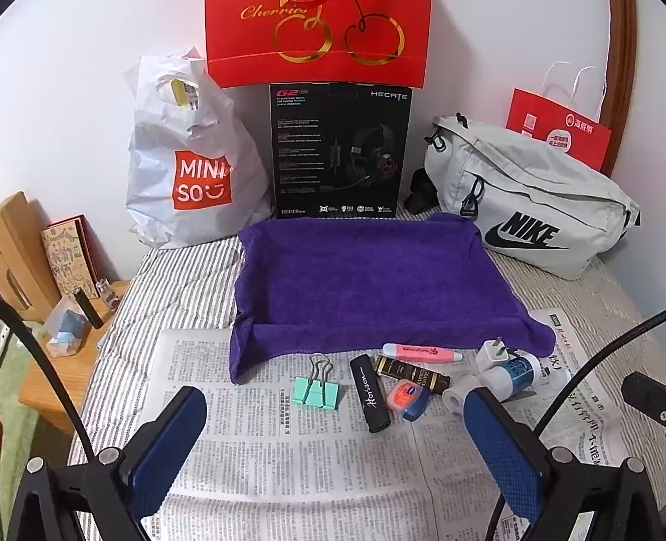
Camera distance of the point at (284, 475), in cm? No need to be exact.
The depth is 21 cm.
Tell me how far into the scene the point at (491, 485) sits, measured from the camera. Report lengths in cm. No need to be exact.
20 cm, roughly.
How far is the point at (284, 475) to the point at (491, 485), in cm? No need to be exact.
Best guess: 18 cm.
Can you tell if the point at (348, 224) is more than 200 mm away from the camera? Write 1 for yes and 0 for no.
1
